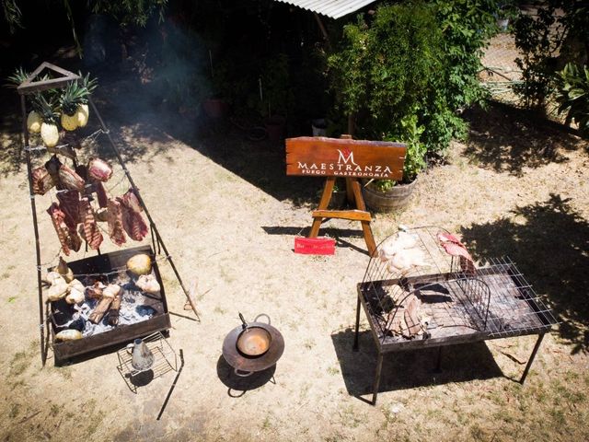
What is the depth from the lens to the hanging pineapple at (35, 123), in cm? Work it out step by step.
Edge pixels: (34, 110), (34, 134)
Actual size across the line of sight ≈ 26.6 cm
Size in pixels = 134 - 110 = 24 px
Focal length ≈ 440 px
Depth = focal length * actual size / size in pixels = 440 * 26.6 / 24 = 487.7 cm
